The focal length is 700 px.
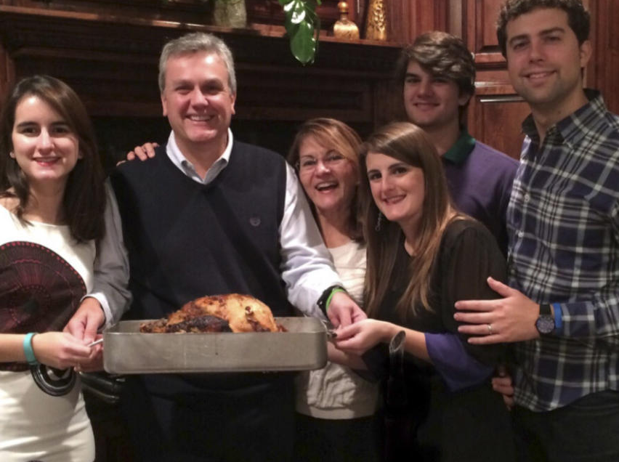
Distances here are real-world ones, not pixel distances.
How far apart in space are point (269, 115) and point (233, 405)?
5.54 ft

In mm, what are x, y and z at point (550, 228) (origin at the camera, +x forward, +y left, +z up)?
(1607, -550, 6)

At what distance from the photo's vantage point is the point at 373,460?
6.24 ft

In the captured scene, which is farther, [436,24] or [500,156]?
[436,24]

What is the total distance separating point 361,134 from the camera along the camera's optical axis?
3434 mm

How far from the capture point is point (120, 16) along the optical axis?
2597 mm

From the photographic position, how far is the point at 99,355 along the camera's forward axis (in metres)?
1.47

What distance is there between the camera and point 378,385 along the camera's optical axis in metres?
1.87

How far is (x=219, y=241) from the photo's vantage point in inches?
70.0

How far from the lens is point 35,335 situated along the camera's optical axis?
1443mm

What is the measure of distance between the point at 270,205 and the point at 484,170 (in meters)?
0.66

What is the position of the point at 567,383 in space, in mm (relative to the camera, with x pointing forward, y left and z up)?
(1597, -584, -345)

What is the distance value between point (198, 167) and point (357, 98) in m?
1.70

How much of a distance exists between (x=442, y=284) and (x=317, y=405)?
0.51 meters

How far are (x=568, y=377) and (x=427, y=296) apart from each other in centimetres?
36

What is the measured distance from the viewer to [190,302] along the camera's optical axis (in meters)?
1.59

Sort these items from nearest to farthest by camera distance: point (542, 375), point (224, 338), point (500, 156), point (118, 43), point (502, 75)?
point (224, 338), point (542, 375), point (500, 156), point (118, 43), point (502, 75)

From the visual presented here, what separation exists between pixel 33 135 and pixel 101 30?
1096 mm

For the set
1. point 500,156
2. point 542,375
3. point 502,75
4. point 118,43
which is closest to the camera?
point 542,375

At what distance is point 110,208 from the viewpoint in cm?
176

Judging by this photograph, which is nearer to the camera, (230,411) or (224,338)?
(224,338)

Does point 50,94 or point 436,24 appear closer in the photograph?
point 50,94

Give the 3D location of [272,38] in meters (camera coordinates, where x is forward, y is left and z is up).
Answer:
(2.87, 0.15, 0.79)
